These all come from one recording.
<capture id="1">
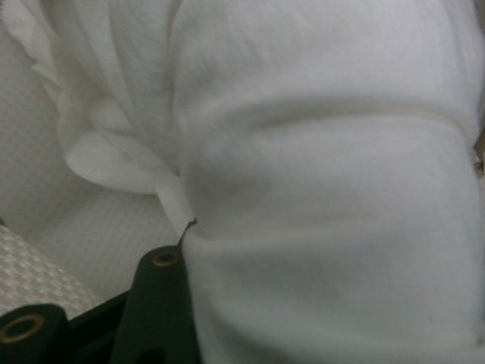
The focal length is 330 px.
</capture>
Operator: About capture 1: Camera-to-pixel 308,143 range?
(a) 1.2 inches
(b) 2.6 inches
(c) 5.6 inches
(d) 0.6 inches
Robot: (b) 2.6 inches
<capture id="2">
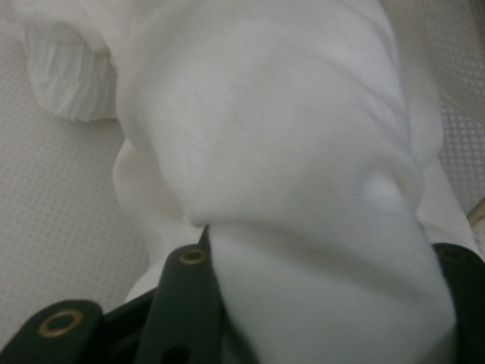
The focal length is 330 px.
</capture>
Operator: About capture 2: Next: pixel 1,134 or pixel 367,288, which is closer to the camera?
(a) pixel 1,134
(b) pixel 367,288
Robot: (b) pixel 367,288
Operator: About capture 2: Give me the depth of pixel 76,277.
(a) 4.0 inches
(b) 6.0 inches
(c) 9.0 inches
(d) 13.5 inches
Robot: (b) 6.0 inches
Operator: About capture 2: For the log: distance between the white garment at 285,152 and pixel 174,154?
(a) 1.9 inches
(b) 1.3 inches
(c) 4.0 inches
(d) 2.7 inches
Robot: (b) 1.3 inches
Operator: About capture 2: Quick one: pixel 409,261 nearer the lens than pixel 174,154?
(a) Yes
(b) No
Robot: (a) Yes
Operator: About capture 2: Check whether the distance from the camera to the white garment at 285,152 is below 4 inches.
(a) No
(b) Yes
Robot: (b) Yes
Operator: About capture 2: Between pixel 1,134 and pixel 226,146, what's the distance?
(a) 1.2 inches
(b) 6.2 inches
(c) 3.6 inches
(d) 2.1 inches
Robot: (b) 6.2 inches
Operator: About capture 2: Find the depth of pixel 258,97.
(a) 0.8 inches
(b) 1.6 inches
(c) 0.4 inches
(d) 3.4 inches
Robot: (d) 3.4 inches
